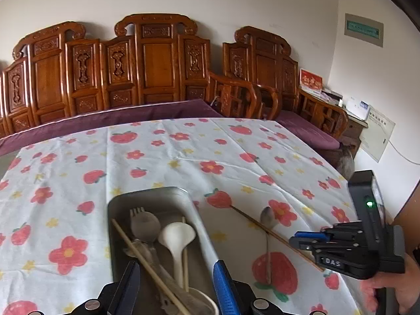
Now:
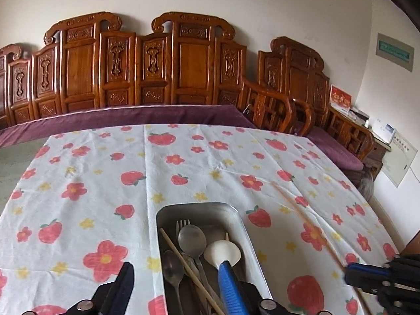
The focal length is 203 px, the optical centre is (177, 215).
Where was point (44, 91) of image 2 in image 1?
[16, 106]
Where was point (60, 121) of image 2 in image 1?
[34, 134]
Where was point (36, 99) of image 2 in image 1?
[10, 114]
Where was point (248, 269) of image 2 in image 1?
[203, 248]
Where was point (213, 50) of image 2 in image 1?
[177, 47]
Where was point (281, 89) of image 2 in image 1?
[249, 78]
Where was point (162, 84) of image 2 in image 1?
[129, 86]
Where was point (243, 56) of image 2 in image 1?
[207, 50]
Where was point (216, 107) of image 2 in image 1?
[184, 103]
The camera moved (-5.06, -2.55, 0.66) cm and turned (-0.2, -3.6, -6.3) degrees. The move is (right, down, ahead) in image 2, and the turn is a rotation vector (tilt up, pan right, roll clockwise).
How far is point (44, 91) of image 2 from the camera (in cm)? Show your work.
In image 1: (16, 106)
Lens distortion: too large to triangulate
Depth: about 91.6 cm
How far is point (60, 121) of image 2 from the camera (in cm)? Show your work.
In image 1: (34, 134)
Lens distortion: too large to triangulate
Depth: about 91.8 cm
